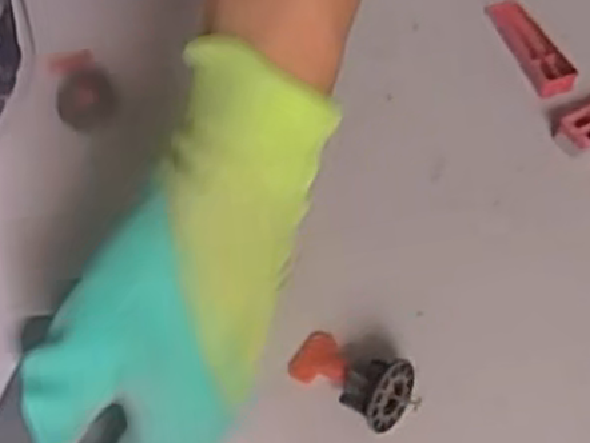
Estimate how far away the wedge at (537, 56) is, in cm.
54.8
